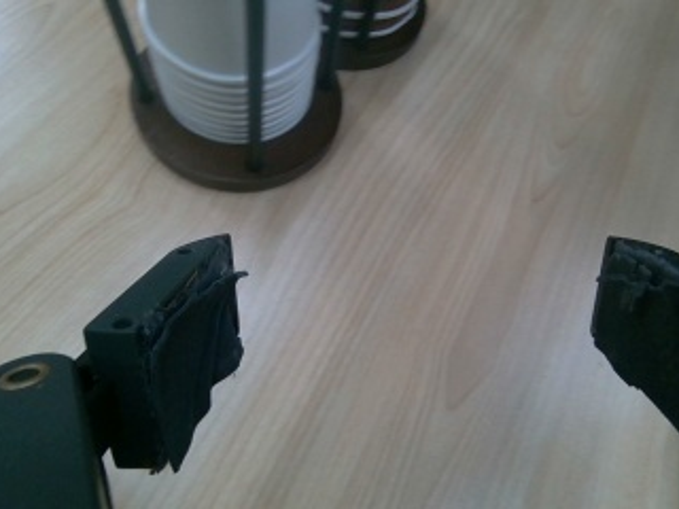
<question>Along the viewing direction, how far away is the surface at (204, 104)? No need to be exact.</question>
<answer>The z-distance from the camera to the surface at (204, 104) is 8 in.</answer>
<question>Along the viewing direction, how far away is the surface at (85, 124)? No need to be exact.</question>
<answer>The z-distance from the camera to the surface at (85, 124) is 9 in.</answer>
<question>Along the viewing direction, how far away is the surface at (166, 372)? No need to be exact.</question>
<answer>The z-distance from the camera to the surface at (166, 372) is 3 in.</answer>
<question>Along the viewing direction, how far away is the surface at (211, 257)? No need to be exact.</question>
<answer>The z-distance from the camera to the surface at (211, 257) is 4 in.</answer>
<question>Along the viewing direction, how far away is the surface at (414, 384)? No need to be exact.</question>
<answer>The z-distance from the camera to the surface at (414, 384) is 8 in.</answer>
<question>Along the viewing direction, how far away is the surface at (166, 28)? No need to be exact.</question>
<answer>The z-distance from the camera to the surface at (166, 28) is 7 in.</answer>
